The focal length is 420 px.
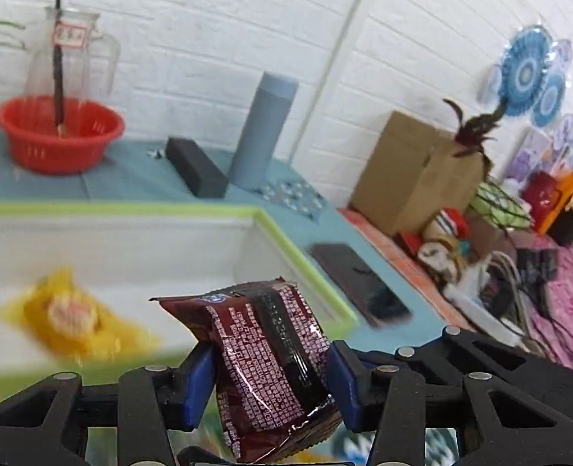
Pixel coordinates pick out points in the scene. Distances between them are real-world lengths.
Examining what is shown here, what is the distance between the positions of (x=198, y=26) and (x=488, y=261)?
706 mm

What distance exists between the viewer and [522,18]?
3.014 ft

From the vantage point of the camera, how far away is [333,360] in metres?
0.124

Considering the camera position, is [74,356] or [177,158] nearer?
[74,356]

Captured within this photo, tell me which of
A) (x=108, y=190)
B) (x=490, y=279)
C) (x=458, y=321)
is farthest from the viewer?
(x=490, y=279)

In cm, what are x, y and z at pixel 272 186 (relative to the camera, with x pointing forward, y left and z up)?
(71.5, 2.3, 8.0)

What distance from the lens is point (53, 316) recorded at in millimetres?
263

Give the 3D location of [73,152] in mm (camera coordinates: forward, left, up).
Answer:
(469, 264, 103)

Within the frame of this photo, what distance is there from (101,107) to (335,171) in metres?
0.534

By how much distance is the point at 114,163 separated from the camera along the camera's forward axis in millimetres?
573

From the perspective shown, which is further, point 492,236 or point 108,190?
point 492,236

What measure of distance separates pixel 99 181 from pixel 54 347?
0.304 meters

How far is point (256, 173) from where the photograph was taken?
0.660 m

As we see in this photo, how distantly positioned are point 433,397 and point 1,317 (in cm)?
32.6

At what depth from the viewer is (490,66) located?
3.200 ft

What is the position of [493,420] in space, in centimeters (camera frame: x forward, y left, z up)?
(7.2, -4.3, -3.8)

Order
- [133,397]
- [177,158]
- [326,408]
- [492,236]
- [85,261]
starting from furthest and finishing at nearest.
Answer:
[492,236], [177,158], [85,261], [326,408], [133,397]

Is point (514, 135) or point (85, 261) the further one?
point (514, 135)

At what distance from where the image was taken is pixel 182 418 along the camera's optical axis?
0.302 feet

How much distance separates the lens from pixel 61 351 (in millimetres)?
261

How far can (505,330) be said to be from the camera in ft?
2.338

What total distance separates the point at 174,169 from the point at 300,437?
0.557m

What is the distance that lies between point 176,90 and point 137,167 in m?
0.161
